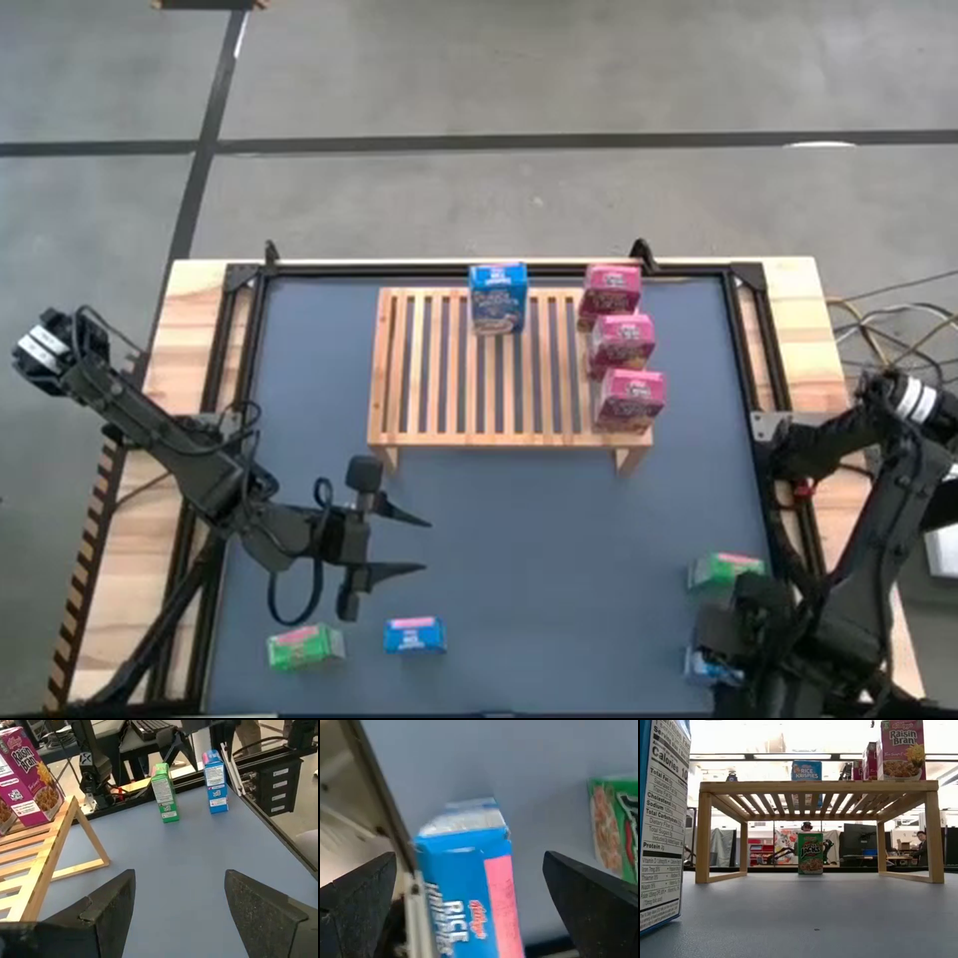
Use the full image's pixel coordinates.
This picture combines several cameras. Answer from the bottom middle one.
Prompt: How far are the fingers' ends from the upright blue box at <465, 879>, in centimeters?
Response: 0.7 cm

